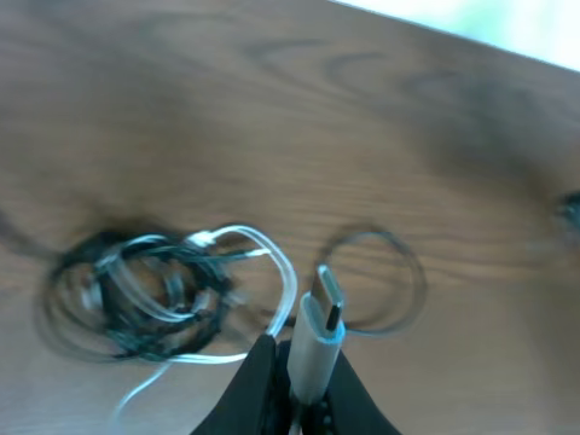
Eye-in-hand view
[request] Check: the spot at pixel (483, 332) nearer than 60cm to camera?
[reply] Yes
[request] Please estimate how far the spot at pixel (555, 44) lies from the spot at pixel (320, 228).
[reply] 51.4cm
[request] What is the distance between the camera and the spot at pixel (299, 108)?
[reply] 41.8cm
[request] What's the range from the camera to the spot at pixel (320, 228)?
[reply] 38.9cm
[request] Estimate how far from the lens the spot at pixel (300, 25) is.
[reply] 45.1cm
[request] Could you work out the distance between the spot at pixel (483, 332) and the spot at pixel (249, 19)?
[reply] 43.1cm
